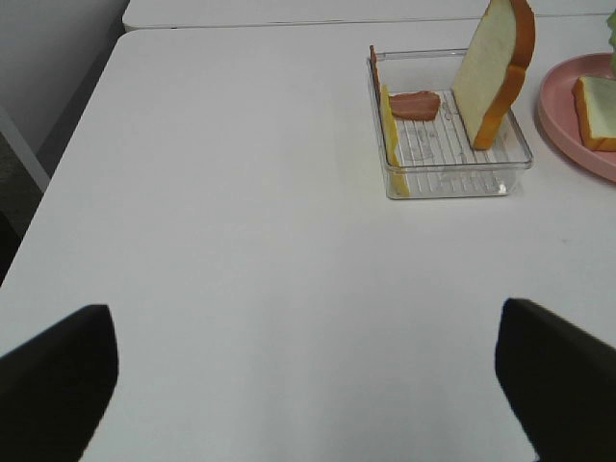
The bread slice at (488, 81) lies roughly forty-three centimetres from the fingertips.
